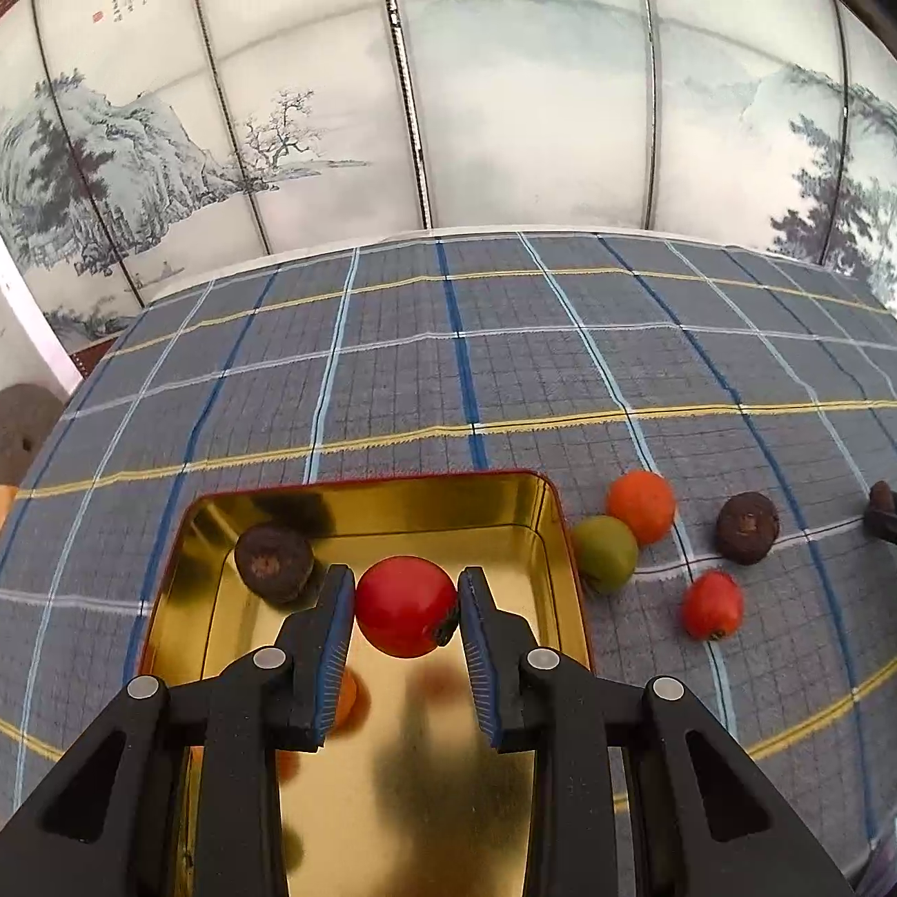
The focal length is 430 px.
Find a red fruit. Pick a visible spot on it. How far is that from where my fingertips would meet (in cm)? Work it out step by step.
Where the fingertips would meet: pixel (401, 577), depth: about 13.1 cm
Red fruit: pixel (403, 599), depth: about 10.6 cm
Ahead = object depth - fingertip depth = 10.6 - 13.1 = -2.5 cm
Right of the fingertips: about 0.0 cm
Down from the fingertips: about 0.0 cm
Total distance = sqrt(ahead^2 + right^2 + down^2) = sqrt((-2.5)^2 + 0.0^2 + 0.0^2) = 2.5 cm
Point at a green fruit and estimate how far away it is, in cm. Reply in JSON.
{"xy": [606, 549], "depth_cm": 16.7}
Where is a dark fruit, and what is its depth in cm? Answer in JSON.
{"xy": [748, 524], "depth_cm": 16.7}
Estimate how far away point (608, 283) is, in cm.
36.6
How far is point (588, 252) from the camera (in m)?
0.416
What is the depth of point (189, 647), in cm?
17.4
